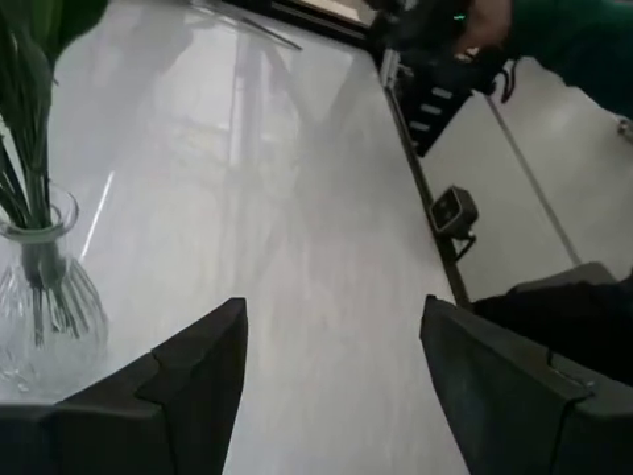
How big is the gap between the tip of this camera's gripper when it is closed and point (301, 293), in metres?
0.29

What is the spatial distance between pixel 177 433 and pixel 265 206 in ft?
1.31

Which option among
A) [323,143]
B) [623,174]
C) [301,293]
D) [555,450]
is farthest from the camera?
[623,174]

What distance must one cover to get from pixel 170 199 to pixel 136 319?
0.13 meters

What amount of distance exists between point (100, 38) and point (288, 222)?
13.16 inches

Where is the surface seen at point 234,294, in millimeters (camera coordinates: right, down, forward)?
(-73, 50, 371)

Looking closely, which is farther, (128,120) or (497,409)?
(128,120)

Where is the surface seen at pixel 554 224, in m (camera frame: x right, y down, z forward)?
(1.458, -0.077, 2.671)

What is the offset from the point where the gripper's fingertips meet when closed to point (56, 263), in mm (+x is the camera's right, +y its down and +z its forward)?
(-137, -7, 98)

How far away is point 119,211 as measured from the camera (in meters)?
0.38

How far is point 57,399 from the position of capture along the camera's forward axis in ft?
0.89

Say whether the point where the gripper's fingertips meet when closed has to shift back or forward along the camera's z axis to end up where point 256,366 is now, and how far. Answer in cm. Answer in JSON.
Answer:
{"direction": "forward", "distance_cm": 23.1}

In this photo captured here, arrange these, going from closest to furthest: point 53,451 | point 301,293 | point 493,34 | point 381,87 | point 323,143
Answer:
point 53,451
point 301,293
point 493,34
point 323,143
point 381,87

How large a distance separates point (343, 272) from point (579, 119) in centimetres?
443.3

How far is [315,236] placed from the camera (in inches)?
17.85

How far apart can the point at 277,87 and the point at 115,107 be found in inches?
9.12

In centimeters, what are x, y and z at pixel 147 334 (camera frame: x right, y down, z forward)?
(-13.0, 7.4, 32.0)

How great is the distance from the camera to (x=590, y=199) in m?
3.09

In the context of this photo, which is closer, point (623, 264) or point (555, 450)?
point (555, 450)

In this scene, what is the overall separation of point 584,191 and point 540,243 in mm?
995

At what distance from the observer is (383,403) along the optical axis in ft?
1.20

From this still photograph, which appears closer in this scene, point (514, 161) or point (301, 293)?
point (301, 293)

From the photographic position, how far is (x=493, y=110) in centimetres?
340.4

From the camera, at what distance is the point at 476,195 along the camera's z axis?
251.0cm

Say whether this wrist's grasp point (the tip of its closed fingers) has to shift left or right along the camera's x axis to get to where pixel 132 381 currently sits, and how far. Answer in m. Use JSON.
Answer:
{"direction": "left", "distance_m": 0.033}

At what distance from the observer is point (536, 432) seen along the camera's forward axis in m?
0.07

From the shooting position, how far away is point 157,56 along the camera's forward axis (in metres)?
0.54
